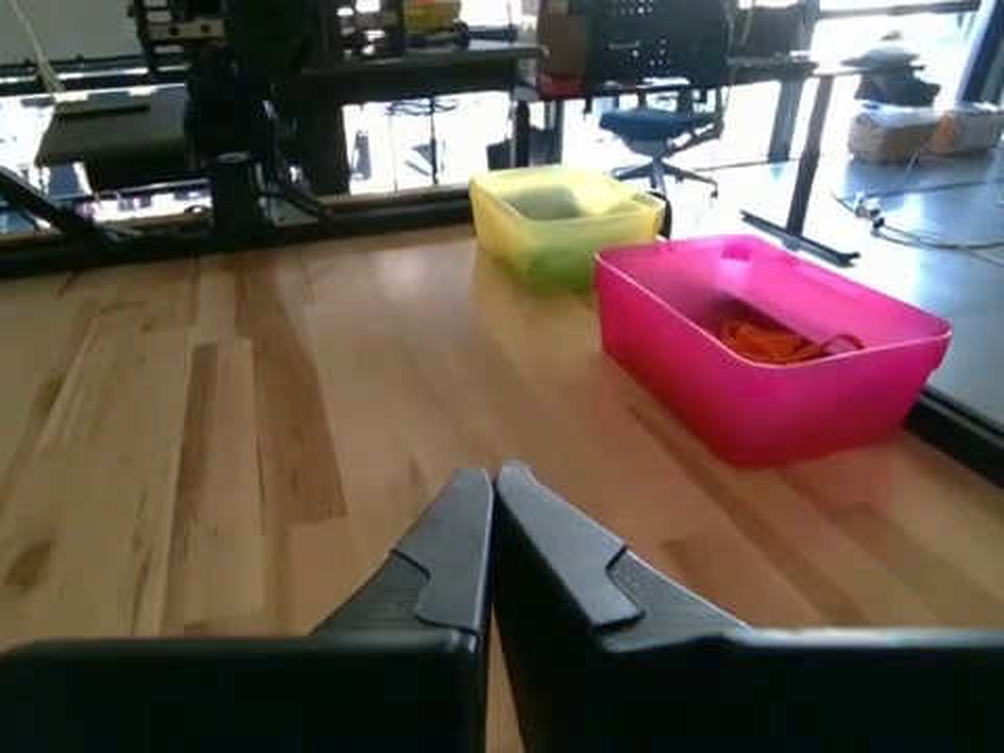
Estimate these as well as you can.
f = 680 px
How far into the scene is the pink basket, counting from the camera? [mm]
338 millimetres

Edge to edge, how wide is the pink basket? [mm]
190 millimetres

